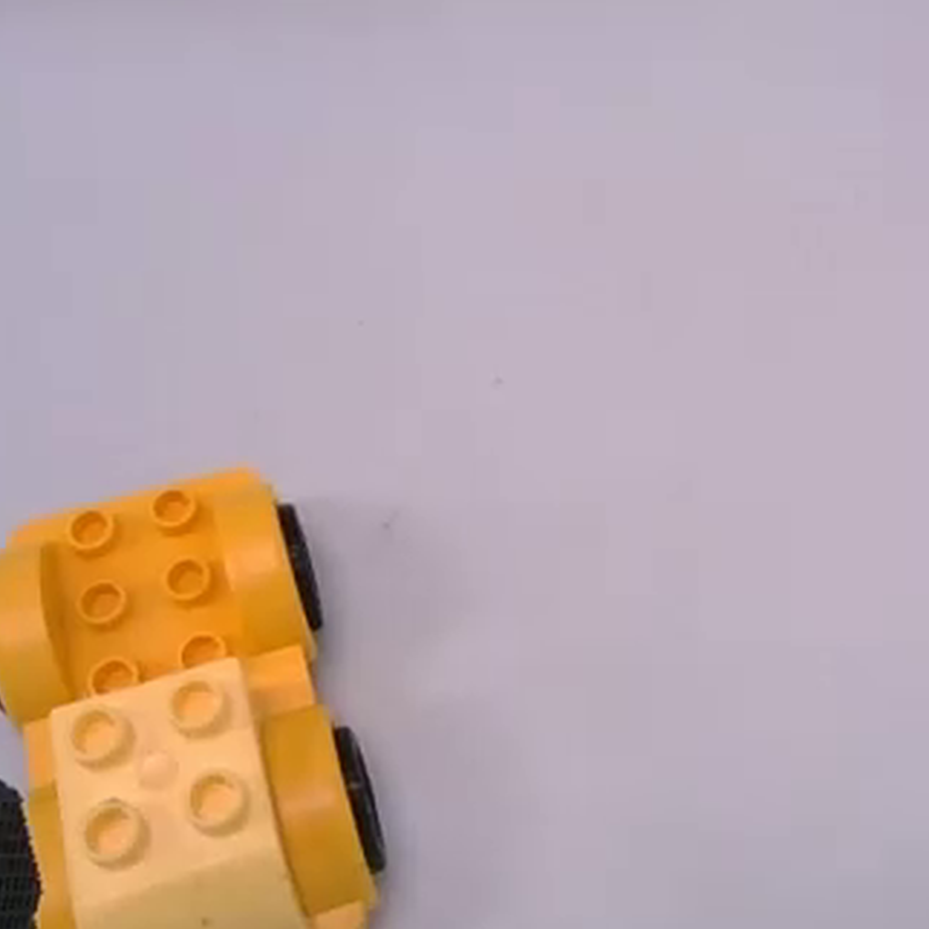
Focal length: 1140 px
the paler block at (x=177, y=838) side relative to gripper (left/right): left
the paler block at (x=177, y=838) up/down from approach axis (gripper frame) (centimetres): 6.3 down
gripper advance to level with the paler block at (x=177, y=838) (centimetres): 6.0
